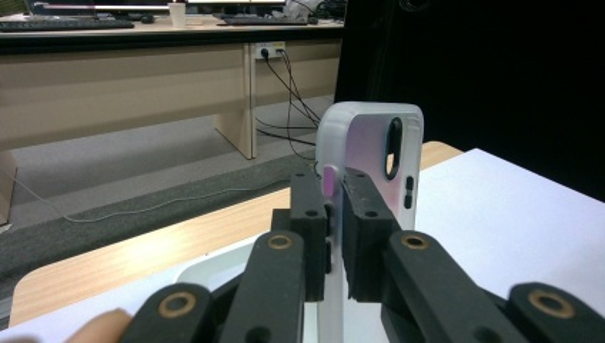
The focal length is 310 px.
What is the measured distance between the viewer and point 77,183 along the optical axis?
1571mm

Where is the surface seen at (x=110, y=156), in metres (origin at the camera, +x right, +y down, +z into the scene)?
(-1.122, -0.084, 1.810)

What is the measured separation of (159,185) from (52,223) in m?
0.46

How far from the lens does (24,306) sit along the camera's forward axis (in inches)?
12.93

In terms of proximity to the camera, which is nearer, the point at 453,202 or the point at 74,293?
the point at 74,293

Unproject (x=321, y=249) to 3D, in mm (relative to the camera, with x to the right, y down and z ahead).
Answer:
(6, 21, 83)

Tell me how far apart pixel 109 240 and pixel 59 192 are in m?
0.50

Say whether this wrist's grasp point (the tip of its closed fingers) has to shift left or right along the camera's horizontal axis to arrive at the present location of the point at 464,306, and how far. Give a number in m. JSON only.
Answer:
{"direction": "right", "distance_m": 0.017}

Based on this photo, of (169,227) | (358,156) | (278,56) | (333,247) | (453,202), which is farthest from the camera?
(278,56)

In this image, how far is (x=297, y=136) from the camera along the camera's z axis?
6.727 ft

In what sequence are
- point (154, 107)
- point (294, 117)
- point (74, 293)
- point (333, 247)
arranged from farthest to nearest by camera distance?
point (294, 117), point (154, 107), point (74, 293), point (333, 247)

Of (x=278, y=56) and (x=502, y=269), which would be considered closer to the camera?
(x=502, y=269)

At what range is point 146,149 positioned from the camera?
1.90 meters

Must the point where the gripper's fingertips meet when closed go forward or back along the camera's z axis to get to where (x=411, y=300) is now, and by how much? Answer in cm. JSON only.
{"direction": "back", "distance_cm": 5.2}

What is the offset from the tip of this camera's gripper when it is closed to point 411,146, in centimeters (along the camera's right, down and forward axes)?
(4.8, -2.0, 5.1)

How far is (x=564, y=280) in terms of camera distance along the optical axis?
0.37 m

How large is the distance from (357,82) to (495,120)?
2.023 feet

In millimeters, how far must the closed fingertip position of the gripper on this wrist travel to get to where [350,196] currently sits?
23

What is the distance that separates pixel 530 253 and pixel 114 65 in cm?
146.9

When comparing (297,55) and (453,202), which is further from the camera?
(297,55)

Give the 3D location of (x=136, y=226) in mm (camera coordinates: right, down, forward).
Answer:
(-717, 243, 1339)

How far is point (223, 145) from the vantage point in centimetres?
200.7

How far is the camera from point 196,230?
0.44m

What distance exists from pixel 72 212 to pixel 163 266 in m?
1.33

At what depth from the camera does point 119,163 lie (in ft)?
5.73

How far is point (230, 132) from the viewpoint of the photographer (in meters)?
1.95

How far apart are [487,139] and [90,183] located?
1.83 m
